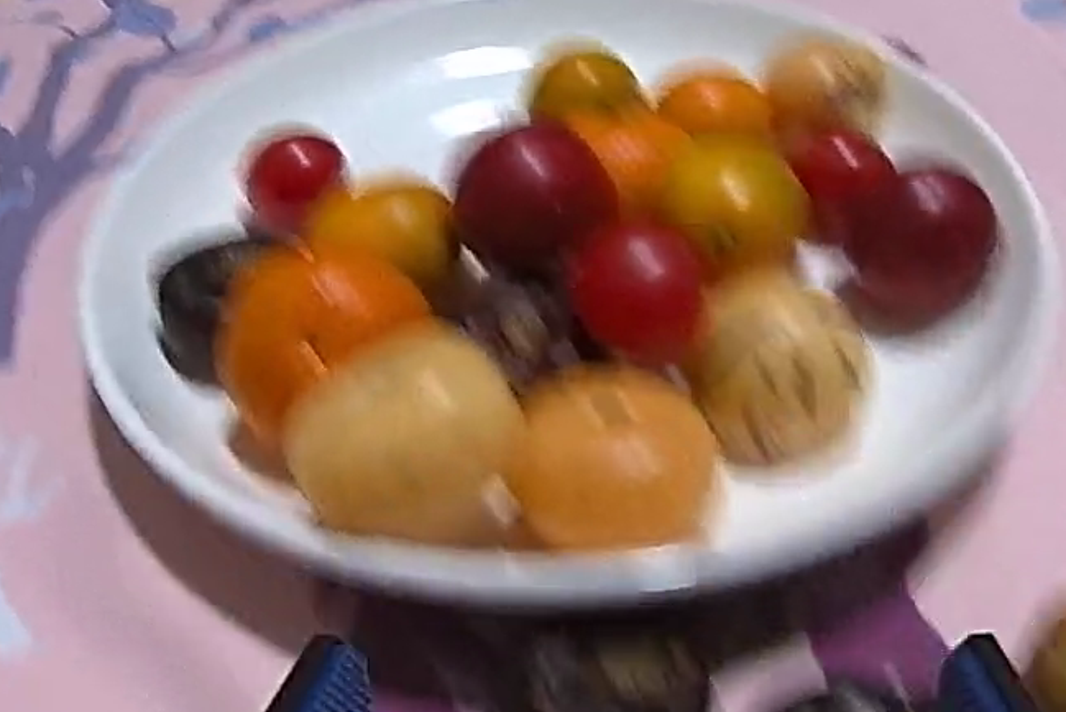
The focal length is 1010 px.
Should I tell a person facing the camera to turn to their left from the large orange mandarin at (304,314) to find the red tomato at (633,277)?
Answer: yes
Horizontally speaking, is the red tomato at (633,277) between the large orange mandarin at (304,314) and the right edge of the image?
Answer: yes
